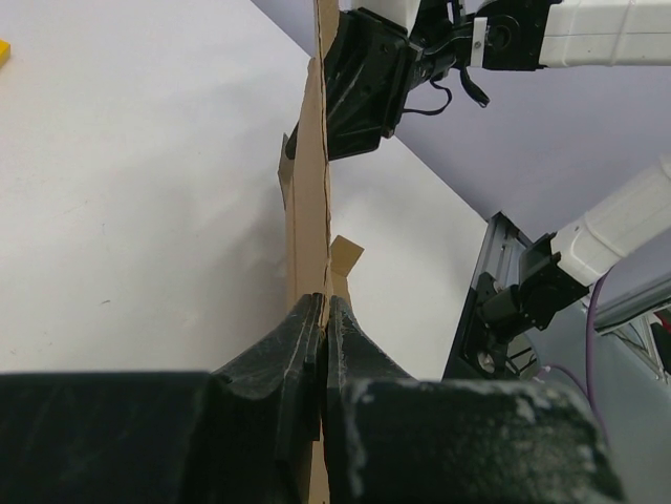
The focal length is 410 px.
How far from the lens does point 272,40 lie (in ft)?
2.337

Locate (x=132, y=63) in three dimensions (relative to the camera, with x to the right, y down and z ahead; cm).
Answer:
(-24.6, -22.8, 48.2)

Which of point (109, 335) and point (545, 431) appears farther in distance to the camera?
point (109, 335)

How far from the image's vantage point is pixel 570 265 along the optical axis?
463 mm

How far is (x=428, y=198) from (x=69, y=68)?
1.728 ft

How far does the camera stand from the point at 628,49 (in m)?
0.339

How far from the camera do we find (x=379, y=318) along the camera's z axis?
47.5 centimetres

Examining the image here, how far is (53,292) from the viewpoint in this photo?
299mm

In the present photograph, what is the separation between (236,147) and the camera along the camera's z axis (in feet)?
1.646

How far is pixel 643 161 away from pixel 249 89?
2.080 ft

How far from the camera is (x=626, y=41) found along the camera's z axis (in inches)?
13.22

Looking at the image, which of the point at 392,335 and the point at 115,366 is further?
the point at 392,335

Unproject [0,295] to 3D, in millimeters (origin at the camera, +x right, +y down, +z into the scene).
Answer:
(-234, 27, 280)

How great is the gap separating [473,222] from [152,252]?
57.2cm

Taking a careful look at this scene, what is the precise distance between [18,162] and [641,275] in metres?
0.918

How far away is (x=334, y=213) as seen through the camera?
1.763ft

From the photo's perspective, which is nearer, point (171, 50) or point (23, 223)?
point (23, 223)
